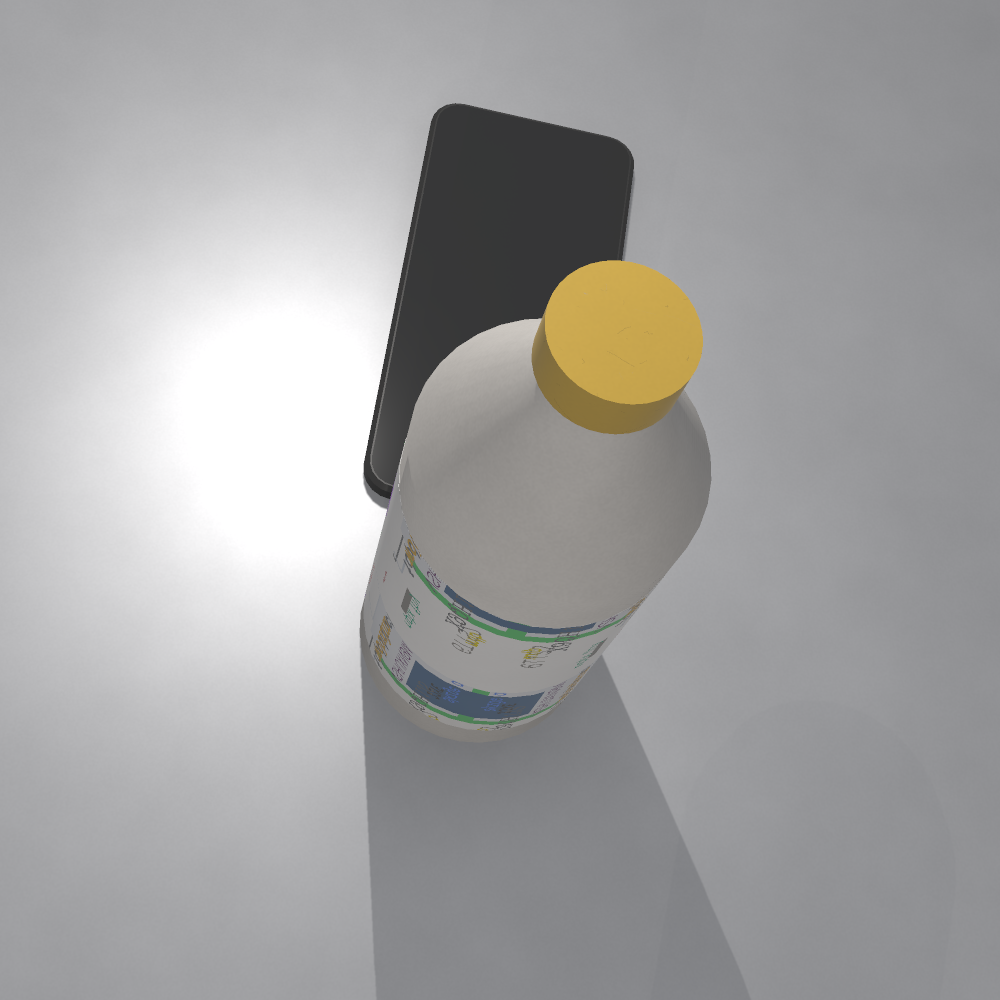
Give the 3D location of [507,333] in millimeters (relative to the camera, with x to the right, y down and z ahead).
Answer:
(2, -35, 320)

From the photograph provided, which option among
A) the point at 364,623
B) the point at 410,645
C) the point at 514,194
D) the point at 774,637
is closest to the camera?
the point at 410,645

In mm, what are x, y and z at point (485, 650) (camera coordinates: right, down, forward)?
(-3, 35, 353)

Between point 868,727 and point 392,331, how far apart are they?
19.1cm

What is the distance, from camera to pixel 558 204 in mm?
499

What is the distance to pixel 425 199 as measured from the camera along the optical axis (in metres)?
0.49

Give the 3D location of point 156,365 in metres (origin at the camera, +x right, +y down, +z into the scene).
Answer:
(-0.106, -0.041, 0.462)

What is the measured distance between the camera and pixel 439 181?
49.4 centimetres

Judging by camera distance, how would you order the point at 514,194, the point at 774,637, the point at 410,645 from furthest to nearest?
1. the point at 514,194
2. the point at 774,637
3. the point at 410,645

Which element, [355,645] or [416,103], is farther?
[416,103]

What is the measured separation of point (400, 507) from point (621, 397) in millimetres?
83

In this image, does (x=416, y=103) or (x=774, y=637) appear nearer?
(x=774, y=637)

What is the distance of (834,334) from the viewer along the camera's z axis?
0.51 metres

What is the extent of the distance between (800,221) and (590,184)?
0.08m

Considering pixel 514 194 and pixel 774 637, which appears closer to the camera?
pixel 774 637

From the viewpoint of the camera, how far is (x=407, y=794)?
425 millimetres

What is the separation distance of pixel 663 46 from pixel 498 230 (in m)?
0.11

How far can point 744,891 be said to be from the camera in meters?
0.43

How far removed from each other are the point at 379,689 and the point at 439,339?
11.3 centimetres

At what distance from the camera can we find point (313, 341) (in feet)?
1.55

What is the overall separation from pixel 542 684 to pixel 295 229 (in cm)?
18.9

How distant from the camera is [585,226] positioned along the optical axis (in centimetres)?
49.7

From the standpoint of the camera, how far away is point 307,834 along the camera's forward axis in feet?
1.36
